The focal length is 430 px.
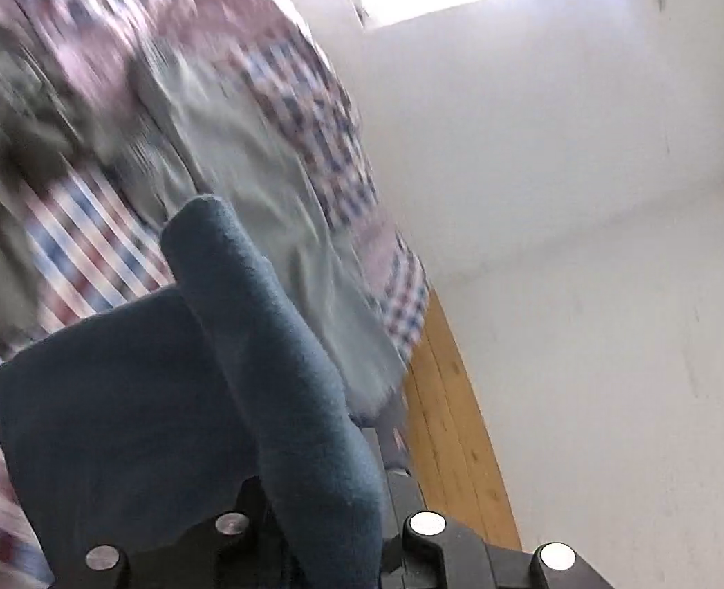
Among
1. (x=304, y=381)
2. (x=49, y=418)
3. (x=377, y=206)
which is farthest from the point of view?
(x=377, y=206)

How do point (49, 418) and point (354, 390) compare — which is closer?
point (49, 418)

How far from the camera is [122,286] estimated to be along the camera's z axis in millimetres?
449

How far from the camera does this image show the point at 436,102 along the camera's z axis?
4.419 ft

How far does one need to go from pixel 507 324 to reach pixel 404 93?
37.84 inches

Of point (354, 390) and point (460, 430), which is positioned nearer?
point (354, 390)

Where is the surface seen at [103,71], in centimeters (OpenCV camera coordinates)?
(-35.6, -33.0, 46.5)

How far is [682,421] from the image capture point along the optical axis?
109.9 cm

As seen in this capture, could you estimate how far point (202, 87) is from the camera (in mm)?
640

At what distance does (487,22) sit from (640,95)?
0.774 metres

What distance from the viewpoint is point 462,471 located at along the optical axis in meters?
1.253

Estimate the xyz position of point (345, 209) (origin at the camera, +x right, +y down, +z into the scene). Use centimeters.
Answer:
(-4.2, -22.7, 112.1)

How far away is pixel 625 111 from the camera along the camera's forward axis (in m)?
1.413

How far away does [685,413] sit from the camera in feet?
3.646

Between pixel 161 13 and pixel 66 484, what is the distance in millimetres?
769

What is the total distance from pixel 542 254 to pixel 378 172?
875mm

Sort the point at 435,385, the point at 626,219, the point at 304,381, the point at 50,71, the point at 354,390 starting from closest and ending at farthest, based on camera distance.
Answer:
the point at 304,381, the point at 50,71, the point at 354,390, the point at 435,385, the point at 626,219

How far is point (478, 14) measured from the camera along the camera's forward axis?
114.4cm

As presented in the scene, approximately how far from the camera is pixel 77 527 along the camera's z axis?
97mm

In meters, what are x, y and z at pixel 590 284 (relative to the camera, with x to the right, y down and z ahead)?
(0.972, -0.061, 1.629)

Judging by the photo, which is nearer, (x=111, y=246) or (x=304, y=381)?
(x=304, y=381)

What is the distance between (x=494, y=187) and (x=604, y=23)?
2.765ft

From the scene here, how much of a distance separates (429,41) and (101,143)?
112.1 cm
